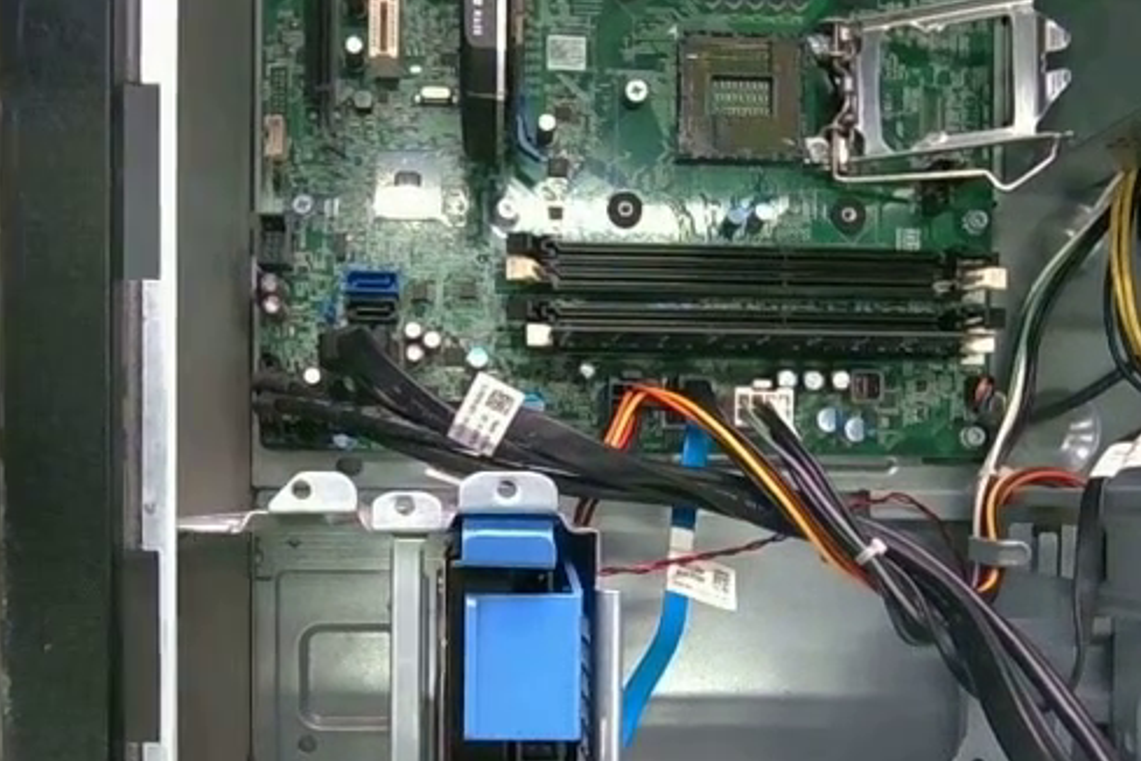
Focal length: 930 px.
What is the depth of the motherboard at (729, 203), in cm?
30.9
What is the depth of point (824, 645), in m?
0.328
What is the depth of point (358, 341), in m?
0.255
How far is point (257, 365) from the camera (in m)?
0.296
